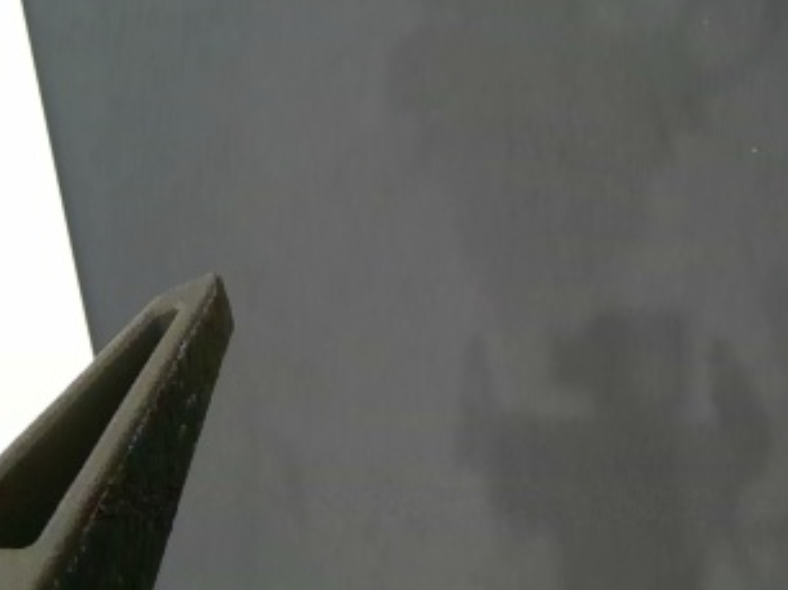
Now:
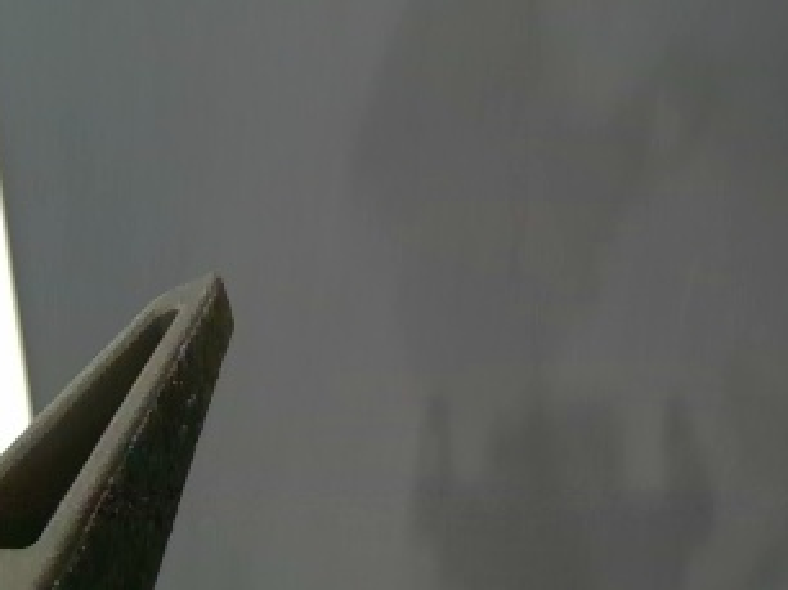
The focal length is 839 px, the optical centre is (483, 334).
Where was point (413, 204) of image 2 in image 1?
[456, 104]
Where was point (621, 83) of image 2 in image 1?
out of view
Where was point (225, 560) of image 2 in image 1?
[284, 471]
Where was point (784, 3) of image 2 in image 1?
out of view
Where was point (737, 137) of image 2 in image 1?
out of view
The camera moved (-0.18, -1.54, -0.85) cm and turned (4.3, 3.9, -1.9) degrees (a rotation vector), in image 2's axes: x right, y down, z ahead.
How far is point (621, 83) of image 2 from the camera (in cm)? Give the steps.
Same point in image 1: out of view, so can't triangulate
Depth ≈ 37.6 cm
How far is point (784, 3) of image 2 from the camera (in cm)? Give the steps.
Same point in image 1: out of view, so can't triangulate
Depth ≈ 37.0 cm
